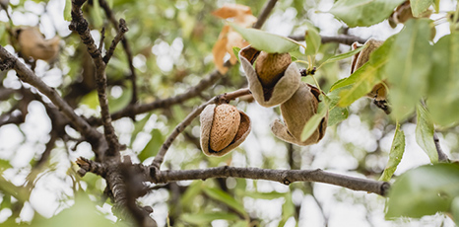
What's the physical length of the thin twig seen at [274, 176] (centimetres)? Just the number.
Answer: 17.0
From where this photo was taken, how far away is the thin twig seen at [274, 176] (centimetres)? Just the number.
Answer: 41.1
